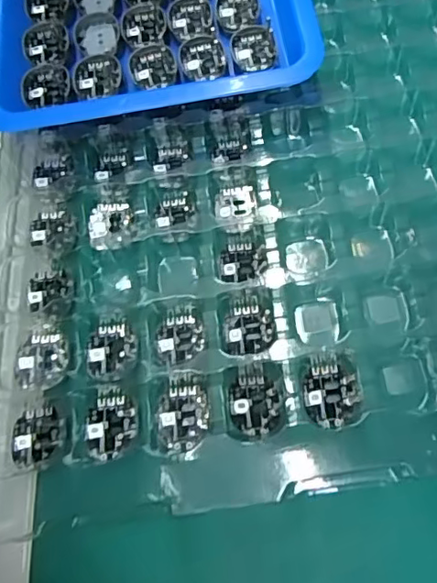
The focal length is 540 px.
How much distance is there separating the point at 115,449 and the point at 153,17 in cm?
21.4

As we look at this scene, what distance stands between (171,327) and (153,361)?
0.053 ft

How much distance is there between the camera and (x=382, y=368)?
25.3 centimetres

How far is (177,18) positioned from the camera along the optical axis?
276 millimetres

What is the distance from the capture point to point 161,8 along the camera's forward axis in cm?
27.8

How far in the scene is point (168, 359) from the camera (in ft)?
0.876

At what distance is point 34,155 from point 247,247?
129 millimetres

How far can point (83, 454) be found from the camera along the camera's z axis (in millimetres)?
261

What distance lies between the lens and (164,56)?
27.1 cm

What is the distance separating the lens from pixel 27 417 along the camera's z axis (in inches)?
10.63

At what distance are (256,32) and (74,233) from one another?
14.4cm

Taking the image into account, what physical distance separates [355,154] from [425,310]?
88mm

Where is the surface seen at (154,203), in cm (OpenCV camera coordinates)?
(-3.3, -4.8, 28.8)

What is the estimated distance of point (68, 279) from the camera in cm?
28.6

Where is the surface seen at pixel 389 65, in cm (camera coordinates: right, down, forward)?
(10.1, -13.2, 28.7)

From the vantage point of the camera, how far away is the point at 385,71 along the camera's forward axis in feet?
0.942

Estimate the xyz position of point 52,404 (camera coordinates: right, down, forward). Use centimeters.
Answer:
(-7.1, 4.4, 26.9)

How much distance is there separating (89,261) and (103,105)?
8.0 centimetres
